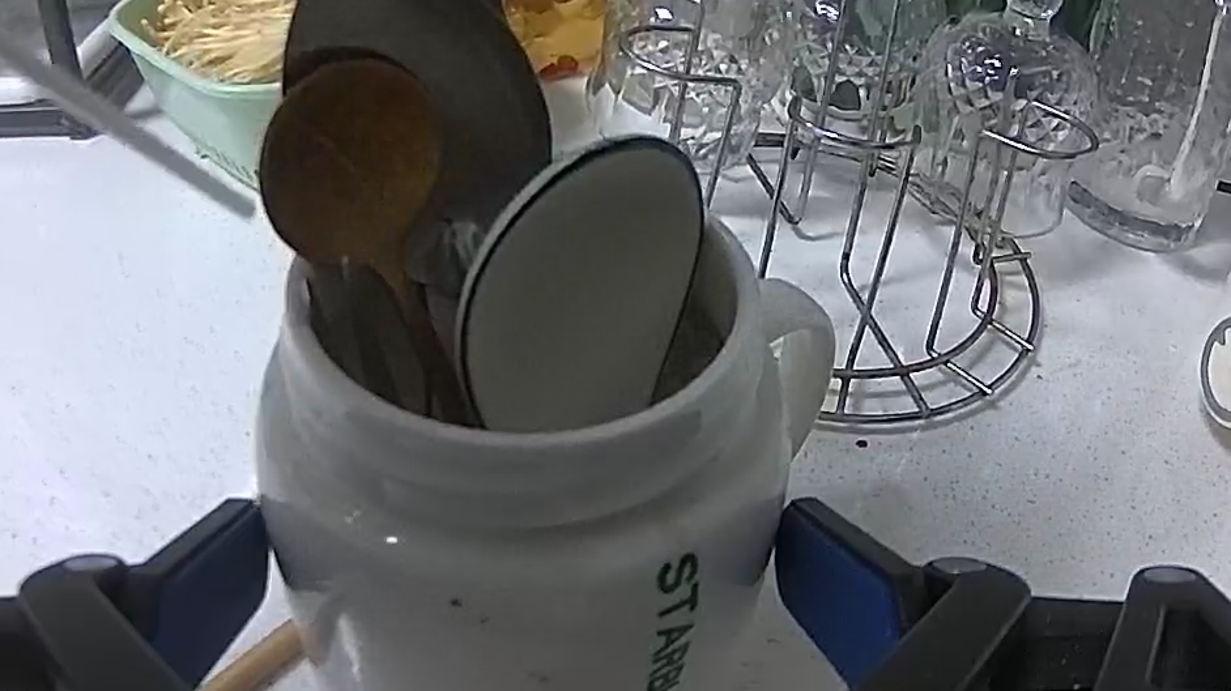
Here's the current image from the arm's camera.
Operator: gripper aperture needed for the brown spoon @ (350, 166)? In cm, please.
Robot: 2.1 cm
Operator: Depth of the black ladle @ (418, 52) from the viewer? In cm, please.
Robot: 10.6 cm
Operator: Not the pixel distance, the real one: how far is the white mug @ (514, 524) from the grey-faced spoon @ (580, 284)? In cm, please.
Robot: 2.9 cm
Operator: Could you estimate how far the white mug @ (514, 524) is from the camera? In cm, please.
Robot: 10.3 cm
